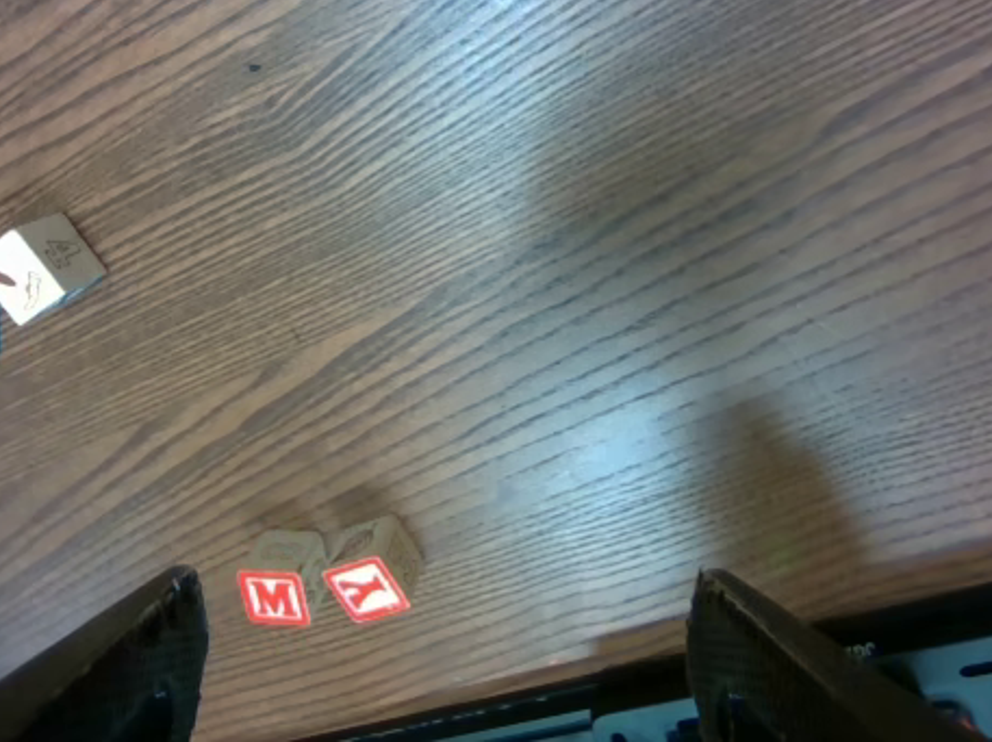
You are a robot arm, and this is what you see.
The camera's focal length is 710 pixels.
Ignoring sideways offset, the pale block at [374, 565] is ahead of the fingertips along the gripper's axis by 16.2 cm.
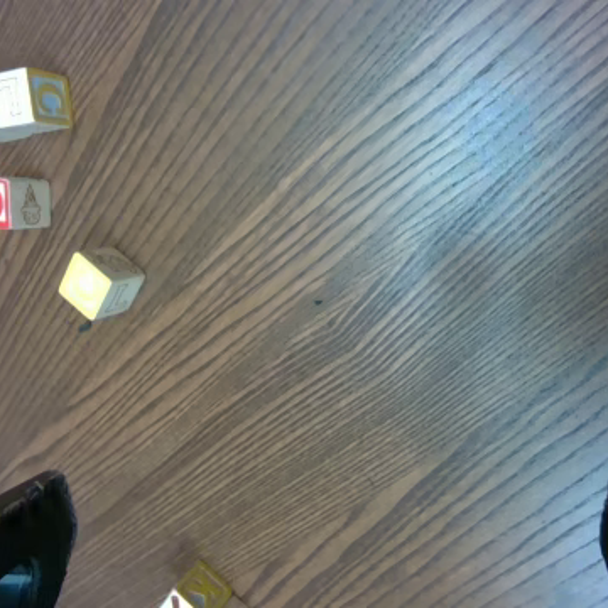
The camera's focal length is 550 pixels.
Ignoring sideways offset, the pale block at [29, 92] is ahead of the fingertips along the gripper's axis by 25.2 cm.
